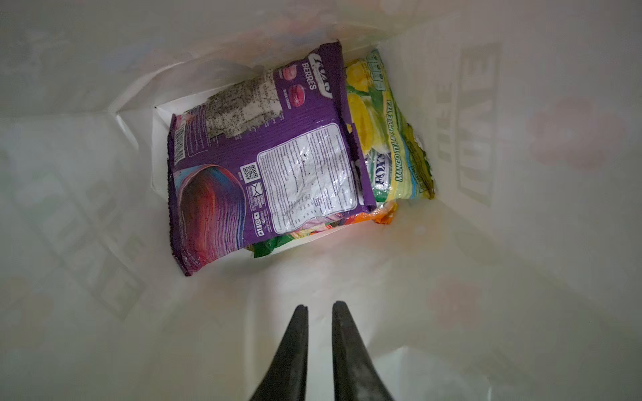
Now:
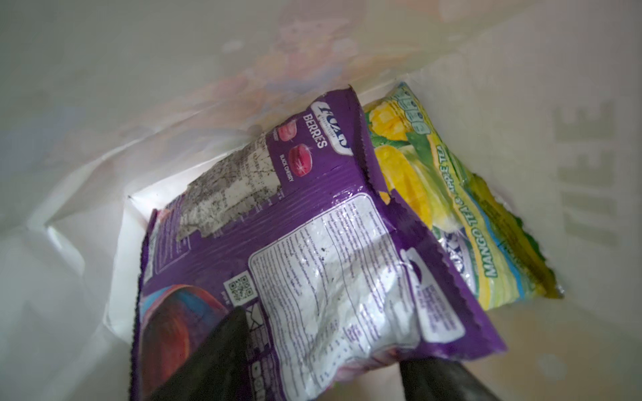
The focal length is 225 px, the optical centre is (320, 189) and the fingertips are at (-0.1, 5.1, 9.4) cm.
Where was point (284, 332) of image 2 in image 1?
[275, 199]
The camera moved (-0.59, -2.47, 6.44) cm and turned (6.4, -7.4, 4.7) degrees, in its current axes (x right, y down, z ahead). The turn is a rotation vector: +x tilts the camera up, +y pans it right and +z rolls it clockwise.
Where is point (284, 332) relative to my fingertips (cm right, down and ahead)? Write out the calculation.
In image 1: (275, 199)
Lens distortion: small
Corrected for the turn = (275, 199) rotated by (-6.4, 7.4, -4.7) degrees = (306, 227)
Shift in y = 227 - 332 = -105 px
Pixels from centre = 227 - 189 = 38 px
Depth = (focal length · move down - pixels from centre · move ahead) / shift = (225 · (-2.47) - 38 · 6.44) / (-105) = (-555.75 - 244.72) / (-105) = -800.47 / (-105) = 7.6 cm
Right of the camera ≈ -1.2 cm
Down from the camera ≈ 4.5 cm
From the fingertips = (right, down, depth) - fingertips = (-1.2, 4.5, 7.6) - (-0.1, 5.1, 9.4) = (-1.1, -0.6, -1.8) cm
Between the fingers? maybe
